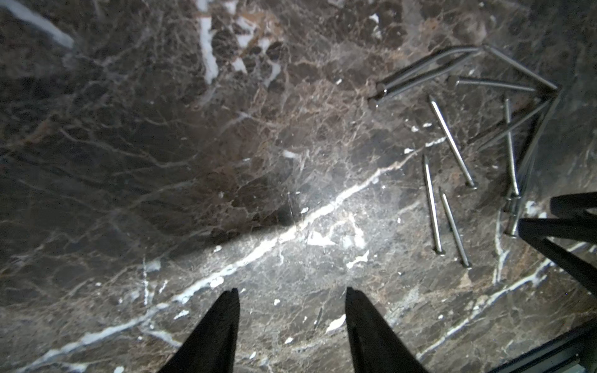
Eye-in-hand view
For the TCP to reach the nail at pixel [432, 100], what translation is needed in the TCP frame? Answer in a sentence.
The gripper-frame move from the fingertips to the nail at pixel [432, 100] is 8.5 cm to the right, 7.2 cm up and 7.3 cm forward.
